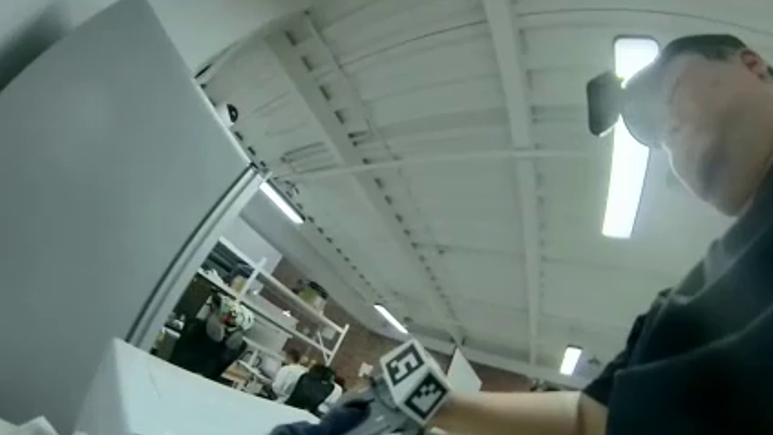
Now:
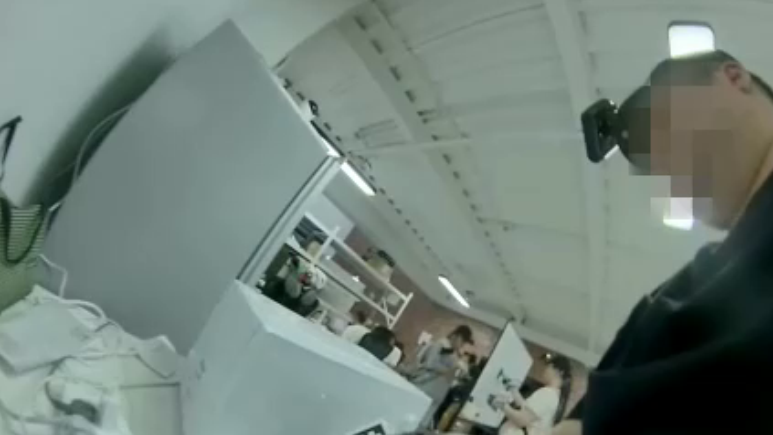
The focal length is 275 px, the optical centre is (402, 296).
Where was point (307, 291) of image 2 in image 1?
[232, 333]
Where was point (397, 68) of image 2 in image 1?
[327, 87]
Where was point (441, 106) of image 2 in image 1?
[373, 128]
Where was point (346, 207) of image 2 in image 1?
[271, 236]
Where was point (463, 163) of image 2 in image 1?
[395, 187]
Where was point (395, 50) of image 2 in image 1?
[326, 67]
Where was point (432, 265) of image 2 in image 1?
[366, 294]
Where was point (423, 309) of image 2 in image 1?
[360, 340]
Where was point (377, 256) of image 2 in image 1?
[308, 288]
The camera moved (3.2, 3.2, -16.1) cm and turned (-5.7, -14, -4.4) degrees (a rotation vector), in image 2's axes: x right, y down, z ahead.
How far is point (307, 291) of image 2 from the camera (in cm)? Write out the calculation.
Same point in image 1: (232, 333)
Lens distortion: too large to triangulate
Depth by eye ≈ 205.2 cm
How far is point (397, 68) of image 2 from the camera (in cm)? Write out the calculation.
Same point in image 1: (327, 87)
Lens distortion: too large to triangulate
Depth by eye ≈ 187.0 cm
